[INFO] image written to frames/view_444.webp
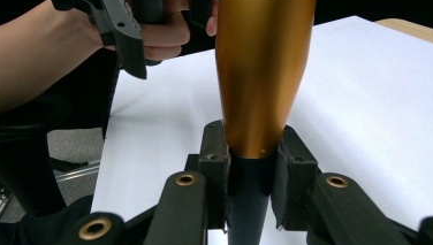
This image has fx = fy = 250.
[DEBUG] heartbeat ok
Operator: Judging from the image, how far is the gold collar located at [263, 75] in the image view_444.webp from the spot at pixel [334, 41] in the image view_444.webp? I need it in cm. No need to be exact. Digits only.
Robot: 45
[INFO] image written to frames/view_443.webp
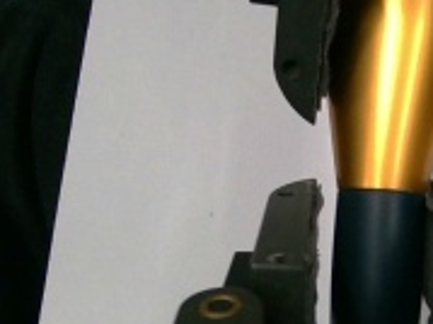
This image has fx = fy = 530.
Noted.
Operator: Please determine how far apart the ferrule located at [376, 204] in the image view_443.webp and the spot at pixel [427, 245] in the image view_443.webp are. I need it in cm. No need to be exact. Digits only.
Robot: 1
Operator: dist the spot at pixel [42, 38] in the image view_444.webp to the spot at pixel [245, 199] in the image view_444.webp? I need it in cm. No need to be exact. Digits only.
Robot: 29
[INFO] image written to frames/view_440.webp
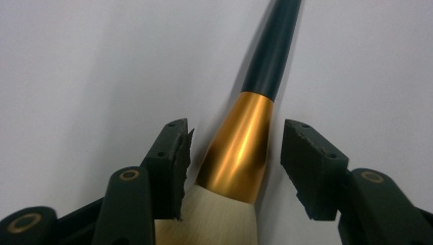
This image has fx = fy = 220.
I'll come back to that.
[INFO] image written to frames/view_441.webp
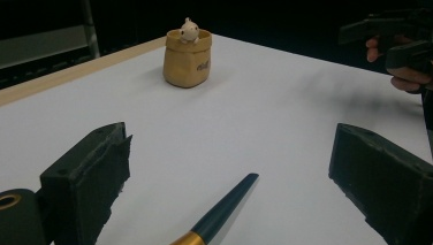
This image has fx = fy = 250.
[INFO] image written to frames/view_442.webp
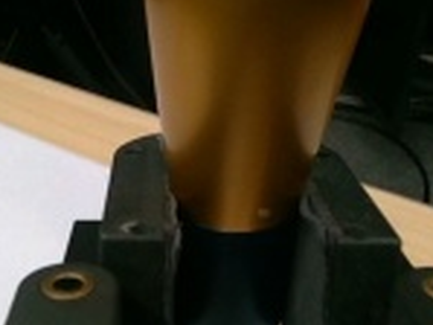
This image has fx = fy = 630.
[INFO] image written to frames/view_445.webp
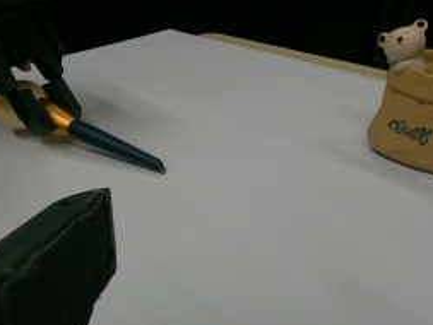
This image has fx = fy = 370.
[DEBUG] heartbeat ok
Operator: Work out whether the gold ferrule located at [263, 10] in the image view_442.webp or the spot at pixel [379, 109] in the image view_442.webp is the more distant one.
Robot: spot at pixel [379, 109] in the image view_442.webp
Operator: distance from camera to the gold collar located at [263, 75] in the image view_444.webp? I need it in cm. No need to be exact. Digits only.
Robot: 6
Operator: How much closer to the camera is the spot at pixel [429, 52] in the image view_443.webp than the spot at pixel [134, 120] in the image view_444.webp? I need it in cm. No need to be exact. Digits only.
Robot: 27
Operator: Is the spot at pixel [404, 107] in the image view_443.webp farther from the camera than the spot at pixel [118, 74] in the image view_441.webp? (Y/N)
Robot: N.
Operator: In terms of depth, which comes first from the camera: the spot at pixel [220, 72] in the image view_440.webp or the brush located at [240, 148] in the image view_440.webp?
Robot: brush located at [240, 148] in the image view_440.webp
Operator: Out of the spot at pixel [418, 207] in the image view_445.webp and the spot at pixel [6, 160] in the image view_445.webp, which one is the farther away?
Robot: spot at pixel [6, 160] in the image view_445.webp
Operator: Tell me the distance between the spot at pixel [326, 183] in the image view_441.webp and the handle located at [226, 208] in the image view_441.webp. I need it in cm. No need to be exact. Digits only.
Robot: 12
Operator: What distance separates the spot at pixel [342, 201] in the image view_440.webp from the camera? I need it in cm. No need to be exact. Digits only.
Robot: 7
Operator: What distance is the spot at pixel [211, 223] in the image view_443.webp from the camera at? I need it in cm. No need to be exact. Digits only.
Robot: 16
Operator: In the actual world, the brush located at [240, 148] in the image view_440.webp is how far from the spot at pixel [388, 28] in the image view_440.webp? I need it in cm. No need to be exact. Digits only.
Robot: 11
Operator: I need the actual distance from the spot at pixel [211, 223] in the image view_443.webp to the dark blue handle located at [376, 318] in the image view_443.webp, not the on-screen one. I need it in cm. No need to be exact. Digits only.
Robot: 9
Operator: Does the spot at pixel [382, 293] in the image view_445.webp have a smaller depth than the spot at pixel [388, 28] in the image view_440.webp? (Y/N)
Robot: N.
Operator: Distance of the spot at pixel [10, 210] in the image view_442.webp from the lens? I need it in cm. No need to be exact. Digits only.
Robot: 38
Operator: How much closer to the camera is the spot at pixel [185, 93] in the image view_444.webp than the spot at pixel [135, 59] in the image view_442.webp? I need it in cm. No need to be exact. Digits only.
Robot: 113
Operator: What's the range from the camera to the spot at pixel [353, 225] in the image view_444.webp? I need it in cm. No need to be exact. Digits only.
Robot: 5
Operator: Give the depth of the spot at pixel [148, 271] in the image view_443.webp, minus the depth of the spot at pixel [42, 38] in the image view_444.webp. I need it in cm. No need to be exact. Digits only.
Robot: -11
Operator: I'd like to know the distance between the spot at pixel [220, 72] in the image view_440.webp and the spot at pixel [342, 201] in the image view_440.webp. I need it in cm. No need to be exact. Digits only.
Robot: 8
